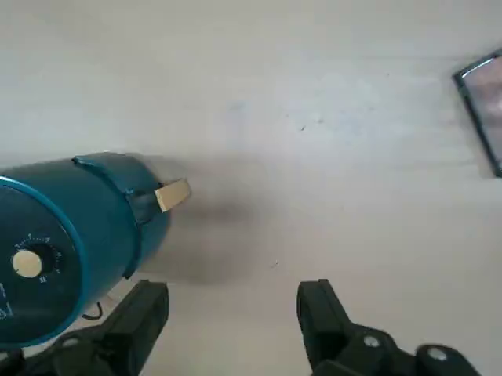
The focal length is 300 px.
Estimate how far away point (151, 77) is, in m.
0.55
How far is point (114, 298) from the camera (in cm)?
62.7
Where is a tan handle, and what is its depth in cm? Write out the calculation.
Location: (171, 195)
Endpoints: (169, 184), (178, 204)
Span in the image = sqrt((178 - 169)^2 + (204 - 184)^2) = 22 px
Real span: about 3.8 cm
Distance = focal length * real span / span in the image = 300 * 3.8 / 22 = 51.8 cm
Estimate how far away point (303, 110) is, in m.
0.55
